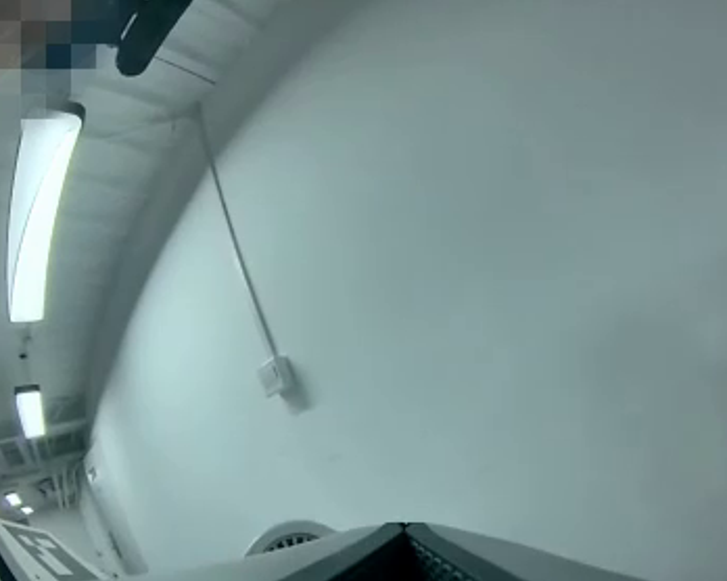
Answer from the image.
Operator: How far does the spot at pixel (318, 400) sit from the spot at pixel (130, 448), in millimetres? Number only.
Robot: 1846
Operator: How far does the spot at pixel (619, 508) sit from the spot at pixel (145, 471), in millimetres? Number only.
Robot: 2255
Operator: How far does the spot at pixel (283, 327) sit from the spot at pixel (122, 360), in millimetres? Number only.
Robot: 1565
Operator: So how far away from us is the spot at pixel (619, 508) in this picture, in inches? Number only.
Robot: 13.6
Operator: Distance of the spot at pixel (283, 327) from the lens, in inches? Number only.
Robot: 33.1
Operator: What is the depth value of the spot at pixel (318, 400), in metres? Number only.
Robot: 0.754
